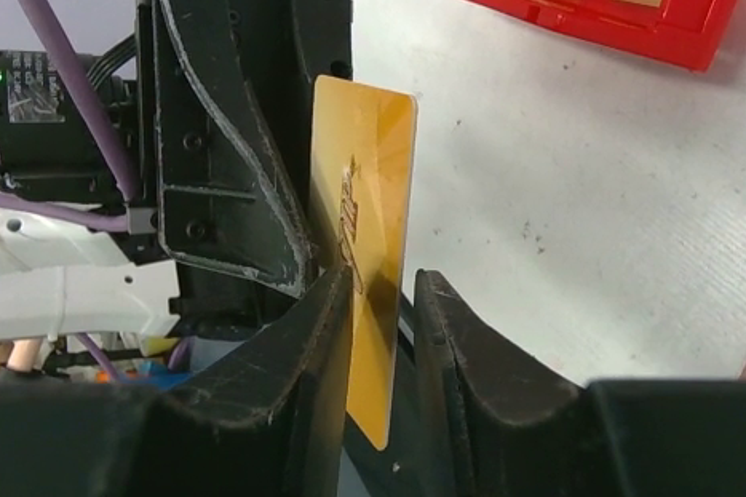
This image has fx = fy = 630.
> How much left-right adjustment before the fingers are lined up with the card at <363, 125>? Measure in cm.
left by 0.4 cm
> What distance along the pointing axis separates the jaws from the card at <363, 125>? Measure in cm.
2.6 cm
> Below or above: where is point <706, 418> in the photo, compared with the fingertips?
below
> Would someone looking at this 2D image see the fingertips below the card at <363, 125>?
yes
